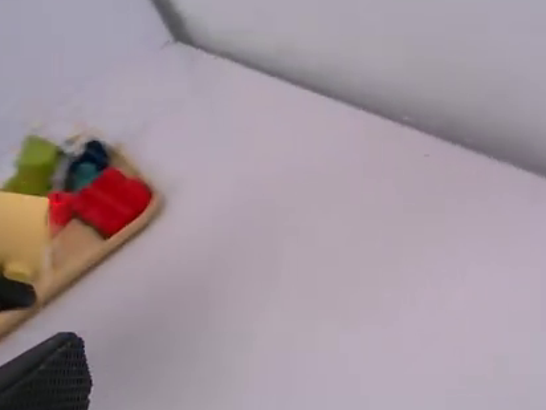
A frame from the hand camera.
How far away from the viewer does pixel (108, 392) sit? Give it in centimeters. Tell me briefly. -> The estimated depth of pixel (108, 392) from the camera is 38.4 centimeters.
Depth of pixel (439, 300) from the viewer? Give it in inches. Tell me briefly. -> The distance between the lens and pixel (439, 300) is 12.7 inches.
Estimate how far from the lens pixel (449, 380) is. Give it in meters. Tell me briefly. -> From the viewpoint of this photo, pixel (449, 380) is 0.285 meters away.
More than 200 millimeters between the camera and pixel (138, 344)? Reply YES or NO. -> YES
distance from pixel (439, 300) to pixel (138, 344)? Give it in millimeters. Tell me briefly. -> Measured in 3D, the distance from pixel (439, 300) to pixel (138, 344) is 223 millimeters.
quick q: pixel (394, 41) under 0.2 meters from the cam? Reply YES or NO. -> NO
